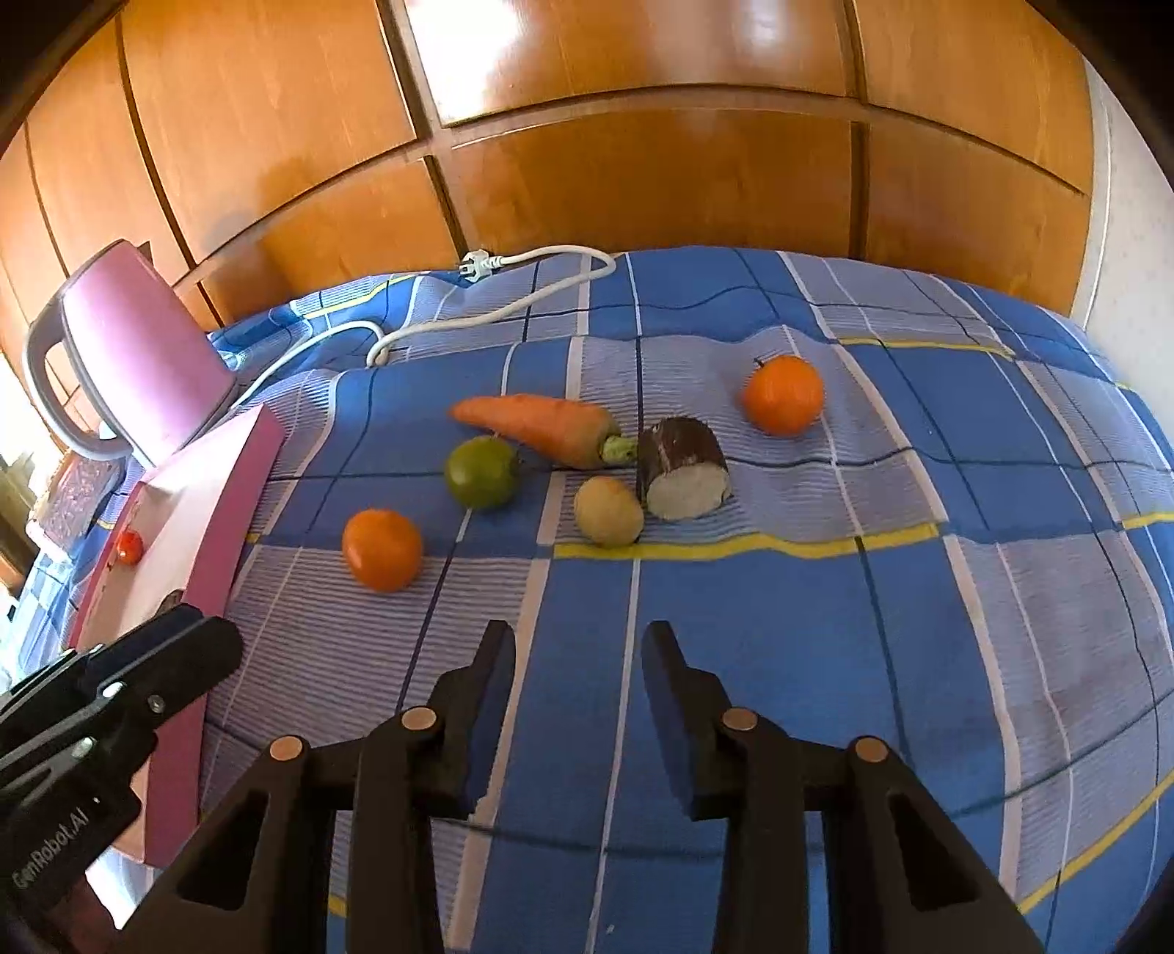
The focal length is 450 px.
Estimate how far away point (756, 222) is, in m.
0.333
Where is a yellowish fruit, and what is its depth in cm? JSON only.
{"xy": [607, 511], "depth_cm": 17.1}
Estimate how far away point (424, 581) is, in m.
0.184
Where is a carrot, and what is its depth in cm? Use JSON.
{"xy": [539, 426], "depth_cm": 20.5}
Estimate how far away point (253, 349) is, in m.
0.436
